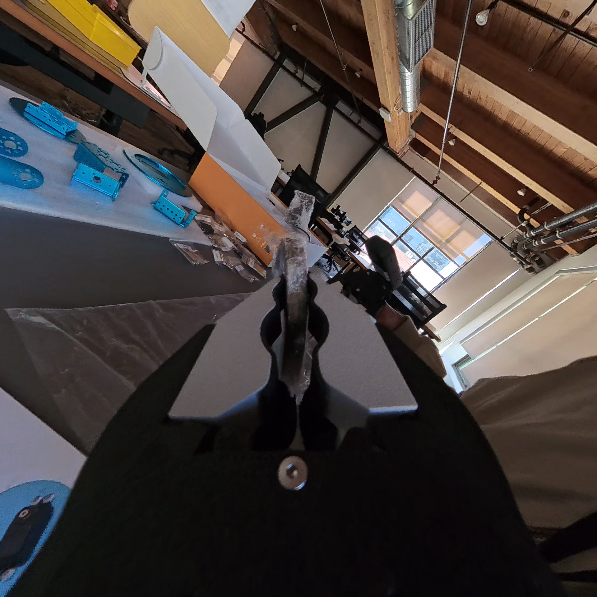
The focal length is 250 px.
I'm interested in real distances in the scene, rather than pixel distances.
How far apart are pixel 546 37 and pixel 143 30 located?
373.5 cm

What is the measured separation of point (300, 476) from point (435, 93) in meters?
5.725

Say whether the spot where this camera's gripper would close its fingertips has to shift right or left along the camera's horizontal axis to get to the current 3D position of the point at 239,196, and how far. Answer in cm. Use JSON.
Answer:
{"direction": "left", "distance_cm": 12.8}

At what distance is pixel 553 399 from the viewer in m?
0.274

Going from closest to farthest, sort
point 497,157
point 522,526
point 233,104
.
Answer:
point 522,526 < point 233,104 < point 497,157

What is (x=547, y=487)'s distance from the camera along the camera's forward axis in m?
0.208

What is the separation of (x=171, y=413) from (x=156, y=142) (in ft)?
13.854

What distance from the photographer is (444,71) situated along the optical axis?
12.181ft

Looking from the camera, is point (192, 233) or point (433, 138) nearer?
point (192, 233)

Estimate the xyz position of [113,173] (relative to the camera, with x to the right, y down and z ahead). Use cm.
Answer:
(-28.1, -18.9, 37.9)

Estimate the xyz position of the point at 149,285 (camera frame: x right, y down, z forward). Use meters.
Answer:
(-0.161, -0.014, 0.270)

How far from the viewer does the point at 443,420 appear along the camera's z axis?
0.063 meters

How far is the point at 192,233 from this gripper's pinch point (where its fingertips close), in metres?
0.330

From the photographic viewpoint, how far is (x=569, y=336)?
8.964 feet

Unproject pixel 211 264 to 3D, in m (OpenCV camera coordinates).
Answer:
(-0.137, -0.054, 0.394)

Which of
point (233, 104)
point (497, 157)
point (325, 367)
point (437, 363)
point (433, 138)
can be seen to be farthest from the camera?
point (433, 138)

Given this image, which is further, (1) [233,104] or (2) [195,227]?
(1) [233,104]

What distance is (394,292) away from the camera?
2.346 metres

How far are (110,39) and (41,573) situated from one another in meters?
1.651

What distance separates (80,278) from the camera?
21.9cm

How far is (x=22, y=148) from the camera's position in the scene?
25.9cm

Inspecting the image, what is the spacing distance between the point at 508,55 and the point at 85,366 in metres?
4.585

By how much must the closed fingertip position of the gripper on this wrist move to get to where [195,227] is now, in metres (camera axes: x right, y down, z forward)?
(-0.180, -0.110, 0.286)

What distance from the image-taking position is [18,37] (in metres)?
0.735

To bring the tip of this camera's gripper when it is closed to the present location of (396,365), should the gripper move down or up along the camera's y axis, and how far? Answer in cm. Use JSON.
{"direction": "down", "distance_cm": 3.5}

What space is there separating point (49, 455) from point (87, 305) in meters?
0.115
